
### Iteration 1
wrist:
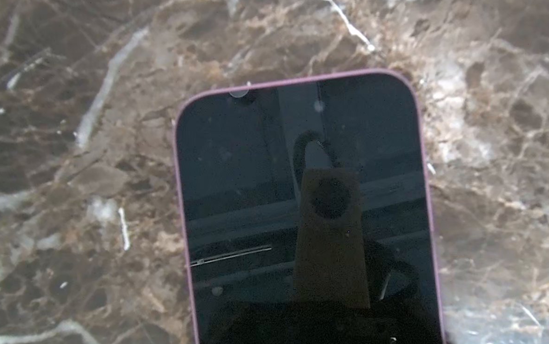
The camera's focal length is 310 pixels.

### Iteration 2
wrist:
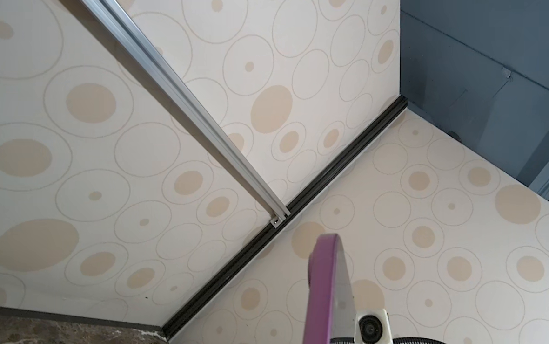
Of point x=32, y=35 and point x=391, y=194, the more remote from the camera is point x=391, y=194.

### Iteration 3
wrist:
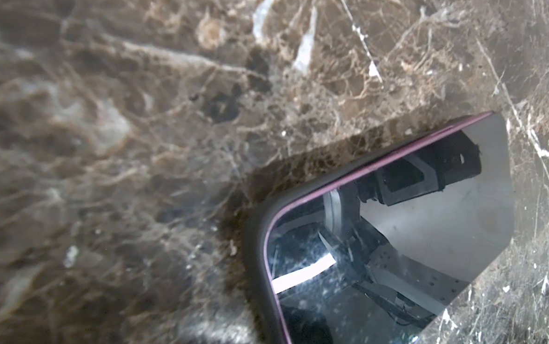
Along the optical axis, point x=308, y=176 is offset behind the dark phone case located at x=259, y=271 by 23 millimetres.
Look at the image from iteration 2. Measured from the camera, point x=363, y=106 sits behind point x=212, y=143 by 205 millimetres.

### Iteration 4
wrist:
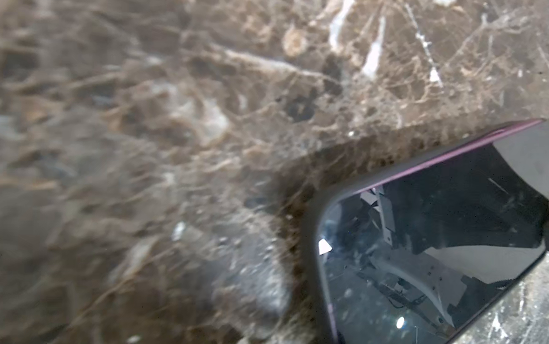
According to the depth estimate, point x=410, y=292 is 102 millimetres from the camera.
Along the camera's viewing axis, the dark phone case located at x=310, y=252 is 89 millimetres out.
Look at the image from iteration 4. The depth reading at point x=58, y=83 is 77 millimetres.
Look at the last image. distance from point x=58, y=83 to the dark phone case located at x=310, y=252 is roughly 69 millimetres
